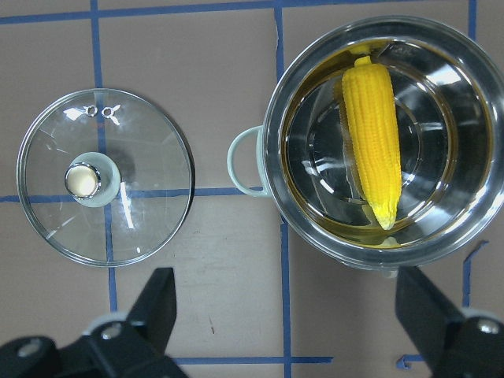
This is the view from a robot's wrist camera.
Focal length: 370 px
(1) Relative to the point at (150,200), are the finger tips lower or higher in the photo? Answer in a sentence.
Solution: In the photo, the finger tips appear lower than the point at (150,200).
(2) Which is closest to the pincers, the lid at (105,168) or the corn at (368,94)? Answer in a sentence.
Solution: Go with the corn.
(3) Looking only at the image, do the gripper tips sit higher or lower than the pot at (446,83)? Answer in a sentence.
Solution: In the image, the gripper tips appear lower than the pot at (446,83).
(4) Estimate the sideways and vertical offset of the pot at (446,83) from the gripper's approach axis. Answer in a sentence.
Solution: Shift 17.5 cm right and 9.8 cm up.
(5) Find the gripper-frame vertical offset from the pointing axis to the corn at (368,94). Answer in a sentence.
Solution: It's 8.6 cm up.
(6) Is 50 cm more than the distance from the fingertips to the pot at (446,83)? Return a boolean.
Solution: true
